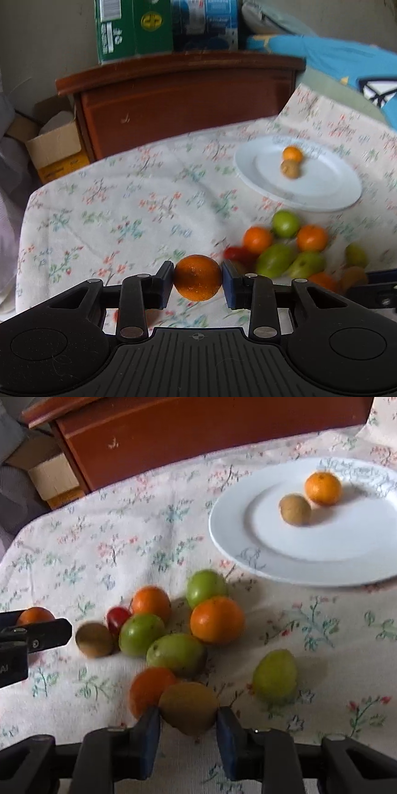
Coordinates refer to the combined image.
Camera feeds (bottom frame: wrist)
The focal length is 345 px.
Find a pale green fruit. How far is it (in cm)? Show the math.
Pixel: (275, 675)
Edge pixels: (274, 650), (274, 705)
Span in pixels = 705 - 650 = 55 px
Actual span ≈ 2.9 cm
Depth = focal length · actual span / span in pixels = 345 · 2.9 / 55 = 18.2 cm
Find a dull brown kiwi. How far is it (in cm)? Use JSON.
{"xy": [188, 707], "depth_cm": 14.2}
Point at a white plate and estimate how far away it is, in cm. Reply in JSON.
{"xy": [376, 545], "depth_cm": 23.1}
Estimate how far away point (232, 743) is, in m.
0.098
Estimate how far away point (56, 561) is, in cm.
37.8
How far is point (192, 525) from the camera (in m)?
0.332
